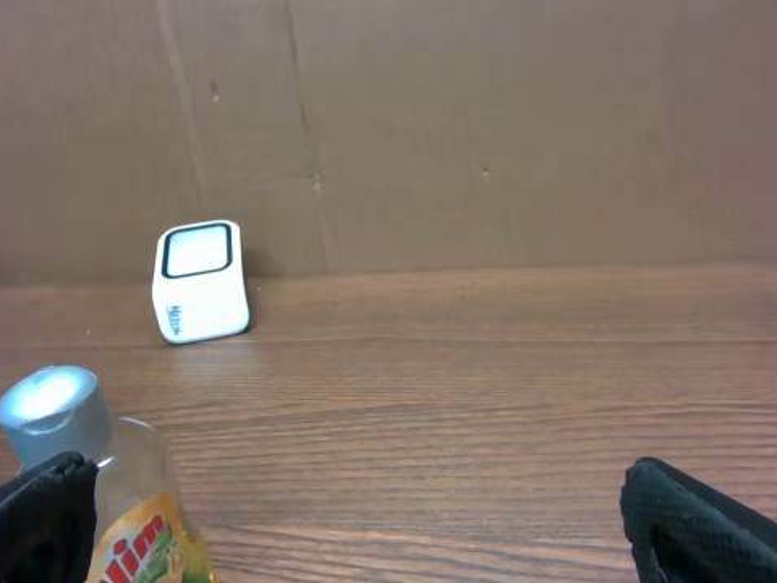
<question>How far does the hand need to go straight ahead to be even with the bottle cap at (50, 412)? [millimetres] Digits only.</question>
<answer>74</answer>
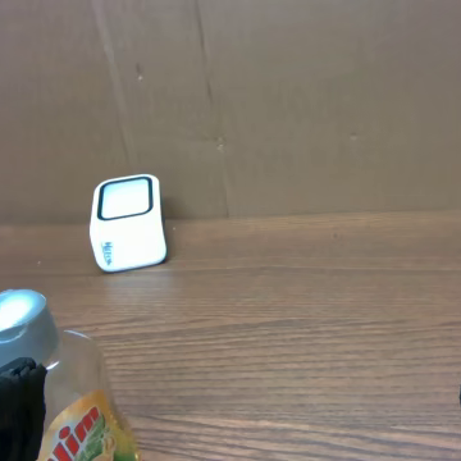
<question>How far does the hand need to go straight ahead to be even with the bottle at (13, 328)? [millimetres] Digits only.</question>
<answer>67</answer>
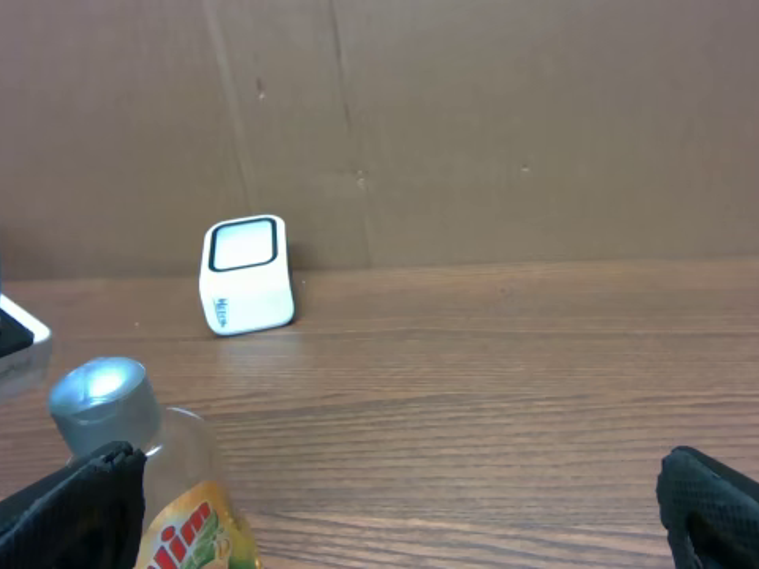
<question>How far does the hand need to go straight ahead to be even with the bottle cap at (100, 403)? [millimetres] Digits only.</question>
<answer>74</answer>
